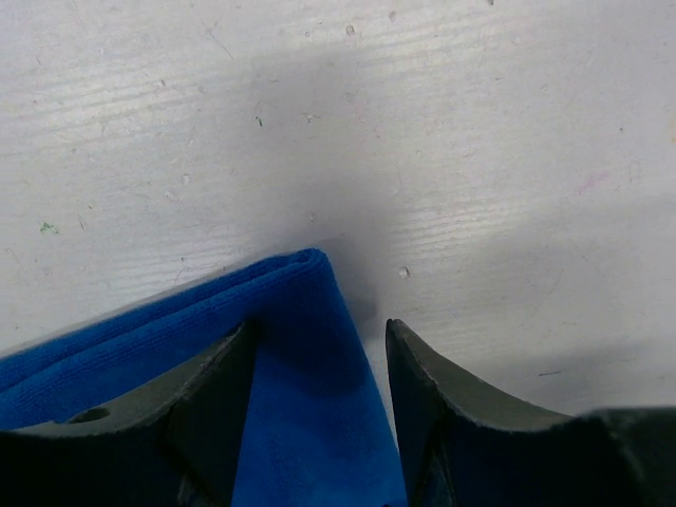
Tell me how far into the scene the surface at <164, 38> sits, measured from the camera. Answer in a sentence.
Along the camera's viewing axis, the surface at <164, 38> is 126 millimetres out.
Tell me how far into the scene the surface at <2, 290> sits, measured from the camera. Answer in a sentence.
Along the camera's viewing axis, the surface at <2, 290> is 155 millimetres out.
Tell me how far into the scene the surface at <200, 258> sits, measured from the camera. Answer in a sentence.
Along the camera's viewing axis, the surface at <200, 258> is 153 millimetres out.
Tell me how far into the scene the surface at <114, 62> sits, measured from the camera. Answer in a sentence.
Along the camera's viewing axis, the surface at <114, 62> is 128 millimetres out.
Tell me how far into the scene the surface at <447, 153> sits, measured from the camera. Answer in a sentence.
Along the camera's viewing axis, the surface at <447, 153> is 143 millimetres out.
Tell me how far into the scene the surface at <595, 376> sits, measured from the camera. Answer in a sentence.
Along the camera's viewing axis, the surface at <595, 376> is 181 millimetres out.
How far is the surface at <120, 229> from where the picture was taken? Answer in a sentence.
The range from the camera to the surface at <120, 229> is 148 millimetres.
